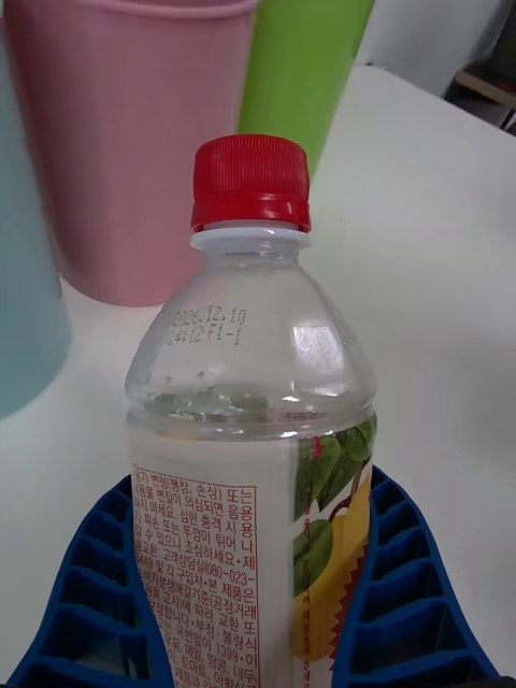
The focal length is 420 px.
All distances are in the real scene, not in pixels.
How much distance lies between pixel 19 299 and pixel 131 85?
13.3 cm

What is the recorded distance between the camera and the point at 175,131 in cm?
25.5

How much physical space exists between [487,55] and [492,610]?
1680 millimetres

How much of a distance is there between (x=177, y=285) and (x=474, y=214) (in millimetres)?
424

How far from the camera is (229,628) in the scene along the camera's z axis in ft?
0.315

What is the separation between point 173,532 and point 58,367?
25.9 centimetres

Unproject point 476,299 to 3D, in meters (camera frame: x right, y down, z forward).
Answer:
(0.234, -0.050, 0.447)

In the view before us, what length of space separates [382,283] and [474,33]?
1.200 meters

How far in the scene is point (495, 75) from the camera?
1312mm

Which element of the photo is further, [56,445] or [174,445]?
[56,445]

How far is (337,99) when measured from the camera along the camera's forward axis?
0.390 meters

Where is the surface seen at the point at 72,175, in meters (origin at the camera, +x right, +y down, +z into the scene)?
(-0.120, -0.112, 0.275)

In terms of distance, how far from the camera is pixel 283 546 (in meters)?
0.092

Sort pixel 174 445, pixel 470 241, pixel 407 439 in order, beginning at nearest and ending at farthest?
pixel 174 445 < pixel 407 439 < pixel 470 241

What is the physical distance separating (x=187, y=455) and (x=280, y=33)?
0.344 m

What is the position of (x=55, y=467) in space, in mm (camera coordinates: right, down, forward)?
(-134, 80, 280)

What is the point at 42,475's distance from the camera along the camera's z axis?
275 millimetres

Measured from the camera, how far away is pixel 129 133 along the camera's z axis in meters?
0.248

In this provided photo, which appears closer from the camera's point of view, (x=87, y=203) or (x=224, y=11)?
(x=224, y=11)

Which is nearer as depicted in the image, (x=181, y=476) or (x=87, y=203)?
(x=181, y=476)

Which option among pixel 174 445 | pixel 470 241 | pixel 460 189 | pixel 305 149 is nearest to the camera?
pixel 174 445

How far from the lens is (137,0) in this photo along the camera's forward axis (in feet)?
0.650

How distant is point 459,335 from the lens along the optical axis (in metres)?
0.408
